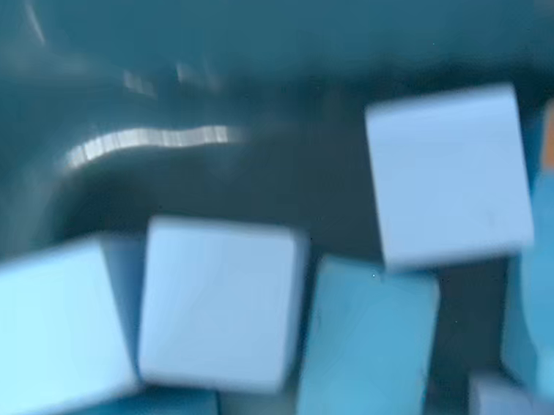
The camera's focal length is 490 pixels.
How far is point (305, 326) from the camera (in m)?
0.116
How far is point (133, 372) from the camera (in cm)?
9.4
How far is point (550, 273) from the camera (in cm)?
10.6
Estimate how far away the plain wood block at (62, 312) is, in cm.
8.8
